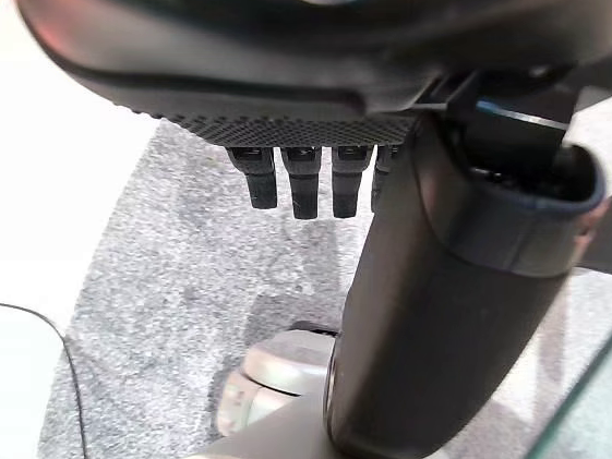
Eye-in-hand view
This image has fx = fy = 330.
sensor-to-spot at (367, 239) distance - 8 cm.
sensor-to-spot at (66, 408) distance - 52 cm.
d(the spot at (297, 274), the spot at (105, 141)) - 41 cm.
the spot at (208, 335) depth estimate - 52 cm.
